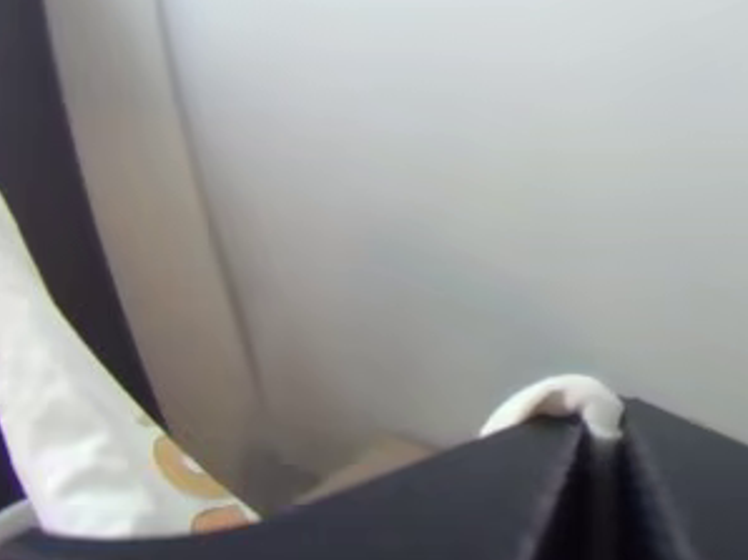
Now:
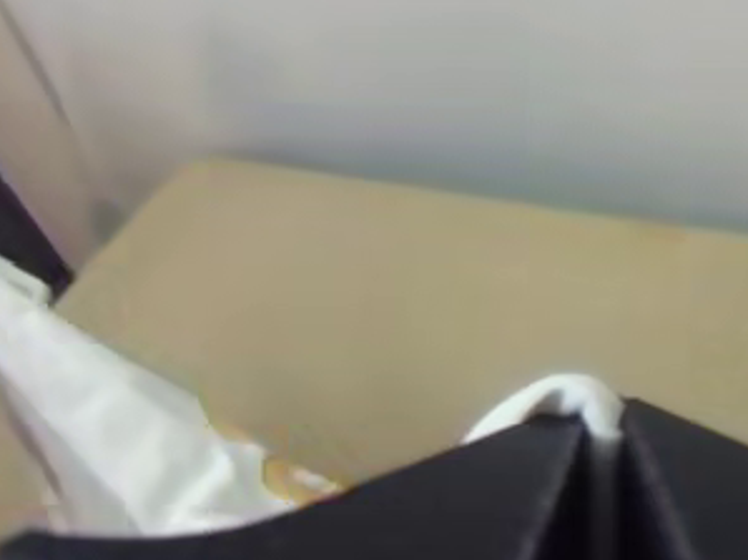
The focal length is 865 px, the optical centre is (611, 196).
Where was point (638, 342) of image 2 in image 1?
out of view
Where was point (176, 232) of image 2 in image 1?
hidden
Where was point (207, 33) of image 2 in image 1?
[441, 348]
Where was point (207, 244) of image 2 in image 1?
hidden
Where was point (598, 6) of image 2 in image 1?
out of view
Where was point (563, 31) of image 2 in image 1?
out of view
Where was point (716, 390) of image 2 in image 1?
out of view
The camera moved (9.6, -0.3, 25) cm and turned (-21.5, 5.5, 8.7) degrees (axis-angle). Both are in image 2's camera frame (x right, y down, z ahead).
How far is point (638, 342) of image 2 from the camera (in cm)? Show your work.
Same point in image 1: out of view, so can't triangulate
Estimated depth ≈ 54.9 cm
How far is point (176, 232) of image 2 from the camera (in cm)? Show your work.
Same point in image 1: hidden, so can't triangulate
Estimated depth ≈ 80.4 cm
